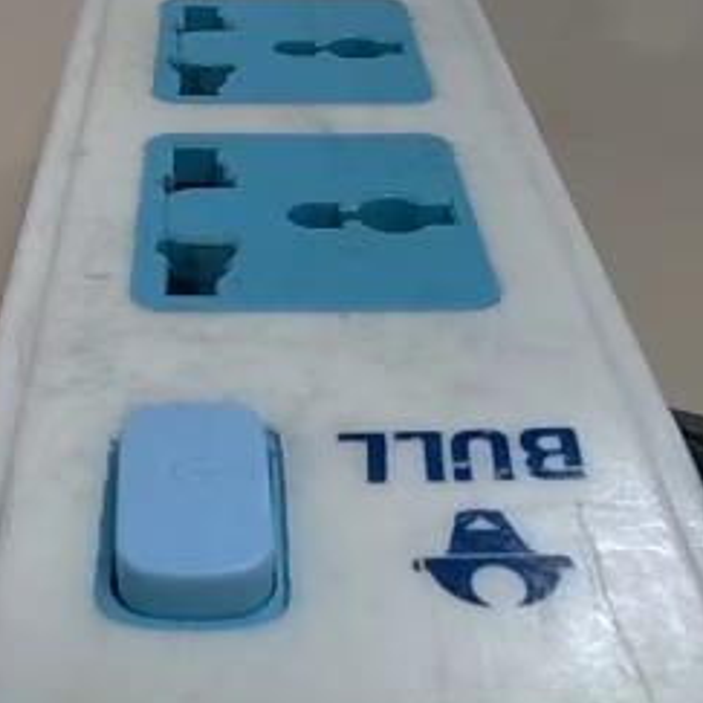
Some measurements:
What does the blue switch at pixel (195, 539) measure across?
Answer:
11 mm
